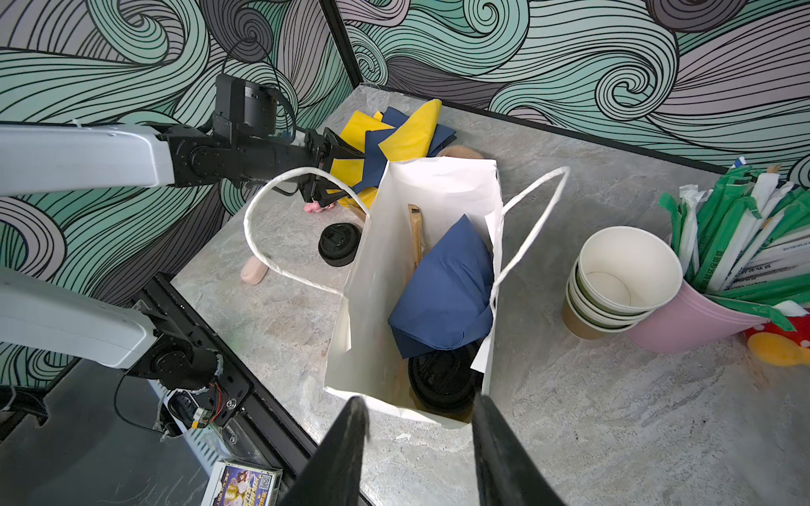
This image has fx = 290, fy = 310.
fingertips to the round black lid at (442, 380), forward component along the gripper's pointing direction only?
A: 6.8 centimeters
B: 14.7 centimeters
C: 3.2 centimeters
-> B: 14.7 centimeters
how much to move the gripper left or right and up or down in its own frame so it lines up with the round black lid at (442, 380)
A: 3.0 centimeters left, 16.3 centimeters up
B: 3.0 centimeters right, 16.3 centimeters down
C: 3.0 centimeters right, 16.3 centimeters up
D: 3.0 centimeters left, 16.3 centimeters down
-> B: 3.0 centimeters right, 16.3 centimeters down
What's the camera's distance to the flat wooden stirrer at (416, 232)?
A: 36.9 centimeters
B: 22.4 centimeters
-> A: 36.9 centimeters
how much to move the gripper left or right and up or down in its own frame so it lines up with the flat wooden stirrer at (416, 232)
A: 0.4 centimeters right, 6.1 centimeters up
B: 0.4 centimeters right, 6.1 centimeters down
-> B: 0.4 centimeters right, 6.1 centimeters down
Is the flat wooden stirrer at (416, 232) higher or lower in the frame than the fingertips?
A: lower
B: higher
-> B: higher
